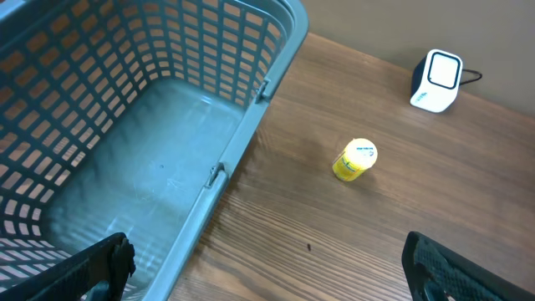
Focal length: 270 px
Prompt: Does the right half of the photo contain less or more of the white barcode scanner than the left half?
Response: More

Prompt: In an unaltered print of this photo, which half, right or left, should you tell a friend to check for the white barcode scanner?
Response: Right

